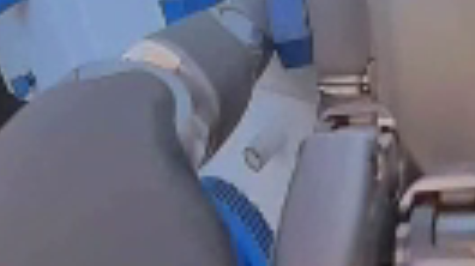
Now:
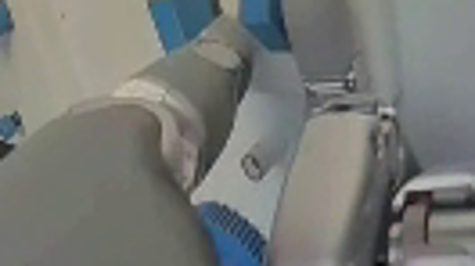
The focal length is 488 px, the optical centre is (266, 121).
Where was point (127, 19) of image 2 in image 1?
[140, 7]
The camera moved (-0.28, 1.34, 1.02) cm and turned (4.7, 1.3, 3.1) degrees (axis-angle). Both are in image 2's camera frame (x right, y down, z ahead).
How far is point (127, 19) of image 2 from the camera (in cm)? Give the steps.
Same point in image 1: (140, 7)
Lens distortion: too large to triangulate
Depth ≈ 19.9 cm
